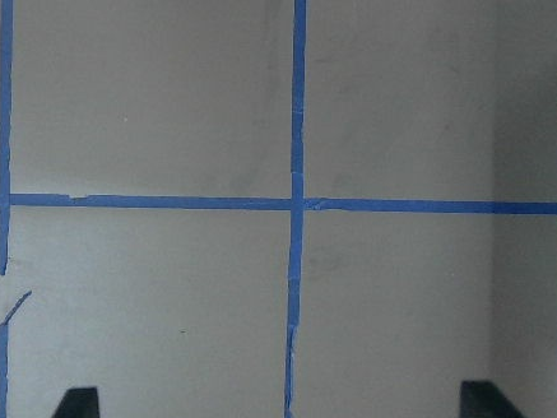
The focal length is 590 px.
[request] 20 cm — is point (419, 240) closer than that to the camera? (Y/N)
[reply] N.
[request] Range to point (167, 310)?
[reply] 49.7 cm.
[request] What is the depth value of point (166, 270)?
[reply] 49.4 cm.
[request] Depth reading at point (528, 256)?
[reply] 51.4 cm.
[request] is the camera less than 88 cm away from point (65, 140)
(Y/N)
[reply] Y.
[request] Distance of point (528, 256) relative to point (65, 140)?
[reply] 40.0 cm.
